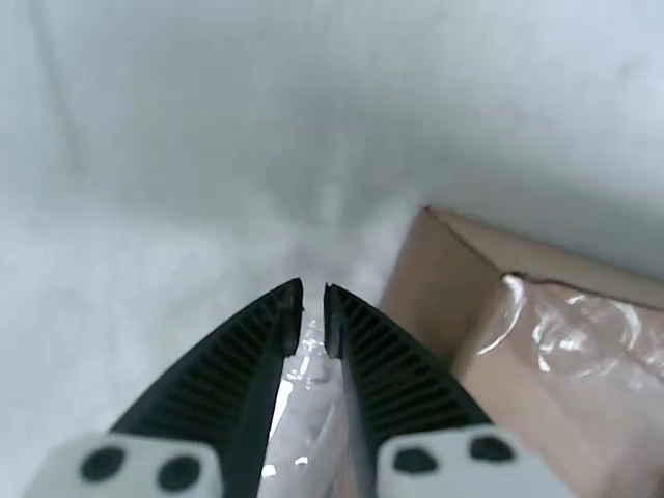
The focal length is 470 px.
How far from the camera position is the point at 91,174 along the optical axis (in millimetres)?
143

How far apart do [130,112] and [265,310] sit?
7.2 centimetres

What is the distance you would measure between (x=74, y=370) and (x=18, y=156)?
0.073 meters

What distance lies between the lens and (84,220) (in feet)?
0.482

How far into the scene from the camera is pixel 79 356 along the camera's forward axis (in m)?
0.160

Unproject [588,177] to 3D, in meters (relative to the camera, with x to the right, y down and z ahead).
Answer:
(0.089, -0.026, 0.169)

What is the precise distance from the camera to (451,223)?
153 mm

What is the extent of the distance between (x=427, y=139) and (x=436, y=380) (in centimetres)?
8.6

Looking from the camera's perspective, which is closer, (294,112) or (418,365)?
(418,365)

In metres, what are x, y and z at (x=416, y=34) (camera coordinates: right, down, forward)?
(0.023, -0.065, 0.143)

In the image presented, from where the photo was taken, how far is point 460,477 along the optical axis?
73mm

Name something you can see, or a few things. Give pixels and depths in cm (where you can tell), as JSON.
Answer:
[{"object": "brown cardboard box", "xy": [440, 281], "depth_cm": 14.3}, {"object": "clear plastic bottle", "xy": [308, 358]}]

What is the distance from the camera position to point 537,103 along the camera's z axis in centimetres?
15.8

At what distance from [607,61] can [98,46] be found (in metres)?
0.160

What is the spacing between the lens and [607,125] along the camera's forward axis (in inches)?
6.46

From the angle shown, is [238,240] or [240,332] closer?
[240,332]

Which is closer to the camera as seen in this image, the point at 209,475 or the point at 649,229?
the point at 209,475

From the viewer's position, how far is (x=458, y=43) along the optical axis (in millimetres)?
144
